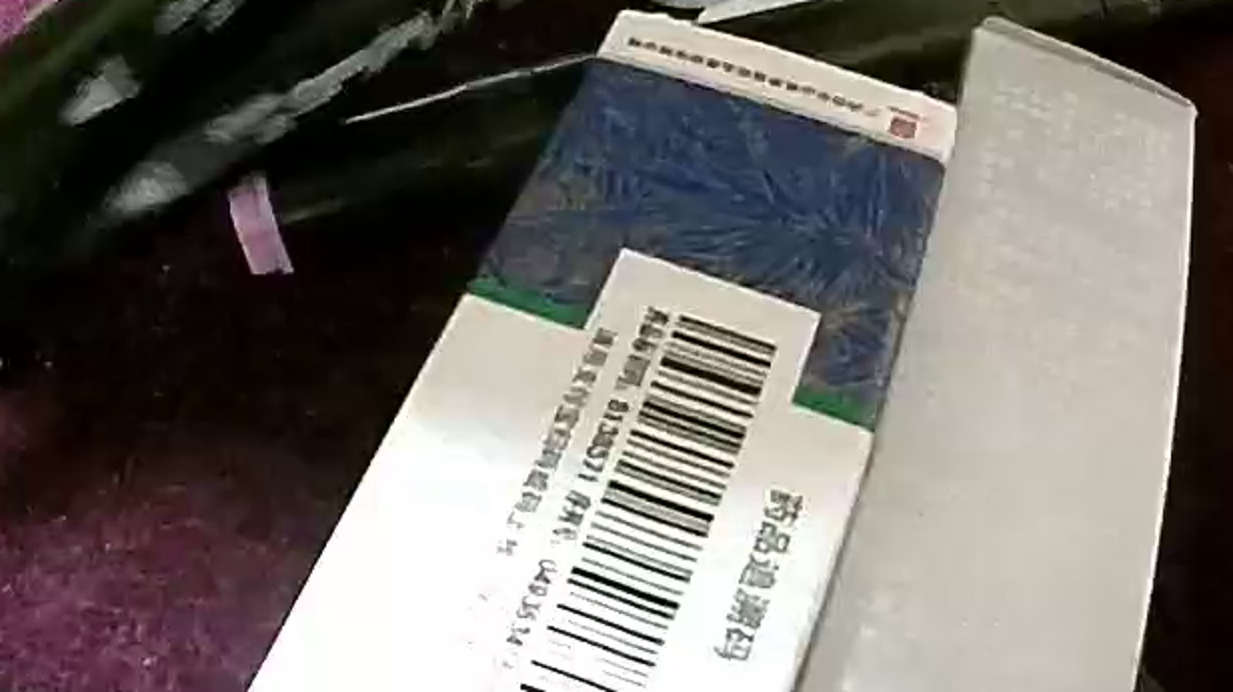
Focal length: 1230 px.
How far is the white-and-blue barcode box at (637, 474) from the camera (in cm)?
9.4
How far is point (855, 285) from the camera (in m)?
0.102
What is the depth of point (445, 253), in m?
0.145
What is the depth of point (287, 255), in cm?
13.7
